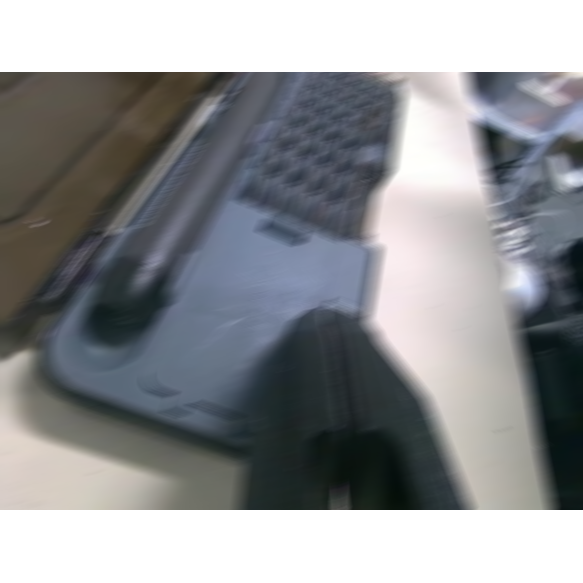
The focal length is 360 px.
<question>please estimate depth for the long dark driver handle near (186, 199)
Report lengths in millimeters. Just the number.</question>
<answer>110</answer>
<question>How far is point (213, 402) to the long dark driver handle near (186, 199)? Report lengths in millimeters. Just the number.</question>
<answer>61</answer>
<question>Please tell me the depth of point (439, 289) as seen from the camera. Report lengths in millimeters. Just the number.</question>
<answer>151</answer>
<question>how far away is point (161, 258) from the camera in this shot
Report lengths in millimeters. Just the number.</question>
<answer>95</answer>
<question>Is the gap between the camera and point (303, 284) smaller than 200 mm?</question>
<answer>Yep</answer>
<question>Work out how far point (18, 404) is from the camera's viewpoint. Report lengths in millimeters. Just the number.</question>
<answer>87</answer>
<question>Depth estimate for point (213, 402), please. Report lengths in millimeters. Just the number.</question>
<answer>88</answer>
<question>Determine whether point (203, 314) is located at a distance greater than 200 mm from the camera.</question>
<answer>Nope</answer>
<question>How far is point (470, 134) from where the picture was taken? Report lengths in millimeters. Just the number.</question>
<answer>237</answer>
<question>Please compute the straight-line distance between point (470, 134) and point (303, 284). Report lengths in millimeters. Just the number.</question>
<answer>198</answer>
